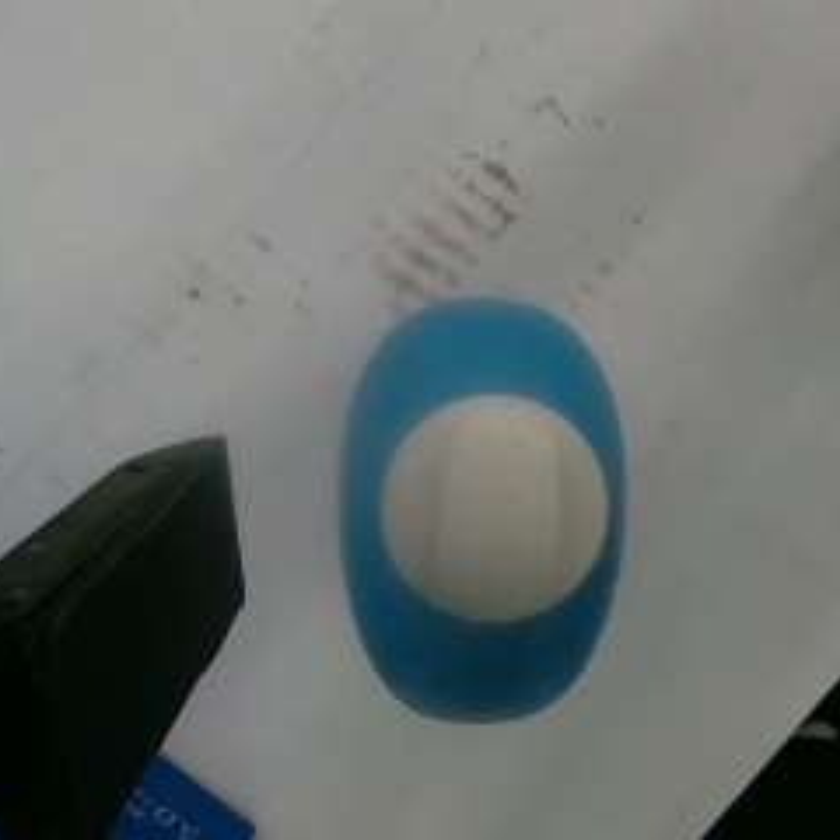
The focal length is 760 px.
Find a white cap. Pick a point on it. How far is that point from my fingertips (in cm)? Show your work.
Where the fingertips would meet: at (559, 471), depth ≈ 11.4 cm
White cap: at (498, 509), depth ≈ 10.2 cm
Forward = object depth - fingertip depth = 10.2 - 11.4 = -1.2 cm
Right of the fingertips ≈ -0.9 cm
Down from the fingertips ≈ 0.4 cm
Distance = √(forward² + right² + down²) = √((-1.2)² + (-0.9)² + 0.4²) = 1.6 cm
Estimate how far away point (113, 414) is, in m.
0.287
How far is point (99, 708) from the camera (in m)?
0.068
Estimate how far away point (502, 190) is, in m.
0.294
